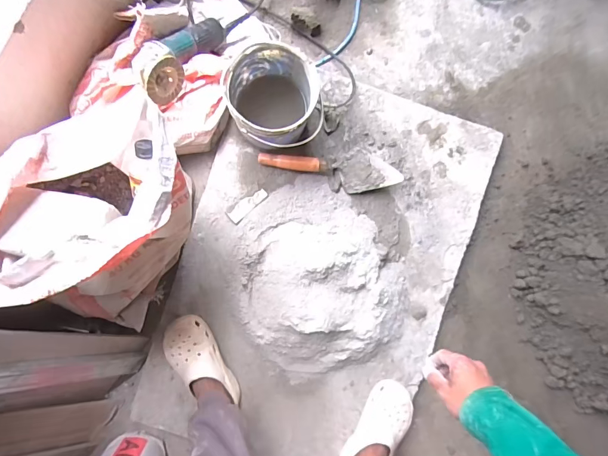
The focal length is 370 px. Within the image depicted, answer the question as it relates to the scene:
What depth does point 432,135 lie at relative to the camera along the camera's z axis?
92.7 cm

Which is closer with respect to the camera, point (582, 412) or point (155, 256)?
point (155, 256)

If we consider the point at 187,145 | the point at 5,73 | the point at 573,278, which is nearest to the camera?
the point at 5,73

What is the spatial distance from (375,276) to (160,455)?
2.124ft

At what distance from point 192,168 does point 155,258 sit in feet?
0.99

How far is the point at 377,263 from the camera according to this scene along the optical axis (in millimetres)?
867

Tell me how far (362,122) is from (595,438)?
100.1cm

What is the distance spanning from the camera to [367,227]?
0.89m

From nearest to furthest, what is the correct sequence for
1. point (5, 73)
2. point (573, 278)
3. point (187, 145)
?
point (5, 73), point (187, 145), point (573, 278)

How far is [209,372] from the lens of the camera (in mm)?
800

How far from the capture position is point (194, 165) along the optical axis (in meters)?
0.88

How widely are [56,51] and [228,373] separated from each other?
2.441 feet

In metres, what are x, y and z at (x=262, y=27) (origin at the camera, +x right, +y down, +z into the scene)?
(-0.100, -0.470, 0.873)

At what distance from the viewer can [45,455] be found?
76.2 centimetres

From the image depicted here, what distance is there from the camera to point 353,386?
36.14 inches

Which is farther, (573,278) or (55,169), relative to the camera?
(573,278)

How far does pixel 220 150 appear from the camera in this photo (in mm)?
880

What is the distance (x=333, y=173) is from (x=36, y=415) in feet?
2.64

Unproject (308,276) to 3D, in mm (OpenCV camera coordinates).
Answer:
(7, 106, 819)

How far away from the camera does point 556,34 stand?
970 millimetres

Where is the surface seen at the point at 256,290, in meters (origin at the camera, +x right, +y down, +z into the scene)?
(-0.111, 0.144, 0.858)

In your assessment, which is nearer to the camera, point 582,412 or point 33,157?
point 33,157

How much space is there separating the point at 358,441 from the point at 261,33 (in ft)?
3.25
